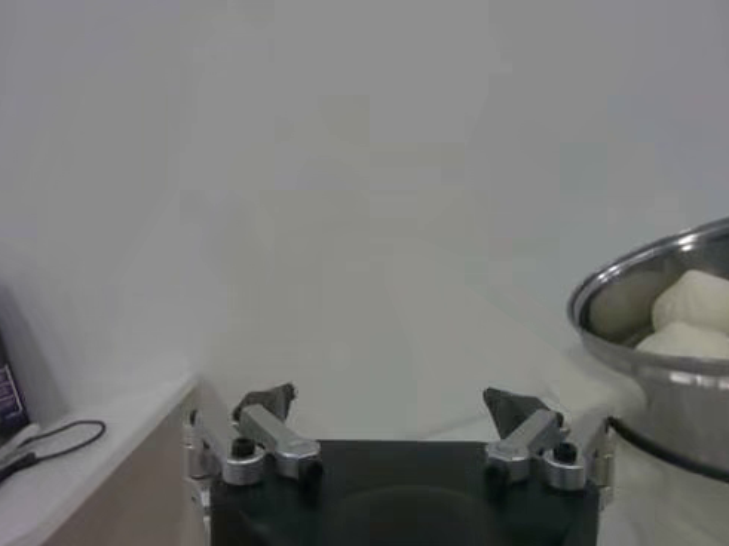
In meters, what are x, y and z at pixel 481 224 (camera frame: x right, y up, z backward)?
(0.160, 0.066, -0.662)

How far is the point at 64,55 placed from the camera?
0.66m

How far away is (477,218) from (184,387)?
0.47 metres

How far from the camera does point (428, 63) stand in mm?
630

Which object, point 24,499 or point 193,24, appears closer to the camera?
point 24,499

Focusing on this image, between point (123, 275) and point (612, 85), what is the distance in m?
0.71

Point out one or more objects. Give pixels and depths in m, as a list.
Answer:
- steamer (726, 371): 0.242 m

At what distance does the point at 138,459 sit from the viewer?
756 mm

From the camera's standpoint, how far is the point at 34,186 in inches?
27.23

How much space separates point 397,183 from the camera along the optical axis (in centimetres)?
66.1

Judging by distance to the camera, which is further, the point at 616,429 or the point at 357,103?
the point at 357,103

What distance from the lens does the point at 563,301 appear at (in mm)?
672

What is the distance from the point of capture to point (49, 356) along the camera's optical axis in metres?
0.73

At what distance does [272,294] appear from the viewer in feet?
2.29

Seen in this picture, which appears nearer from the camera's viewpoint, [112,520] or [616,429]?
[616,429]

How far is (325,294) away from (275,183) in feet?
0.55

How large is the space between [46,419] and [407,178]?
653 mm

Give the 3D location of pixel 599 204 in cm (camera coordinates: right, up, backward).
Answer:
(31.3, 9.2, -64.4)
